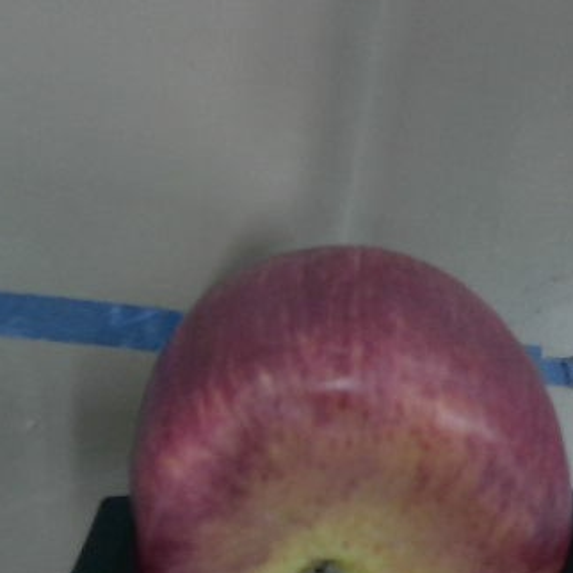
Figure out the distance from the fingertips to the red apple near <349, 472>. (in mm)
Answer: approximately 33 millimeters
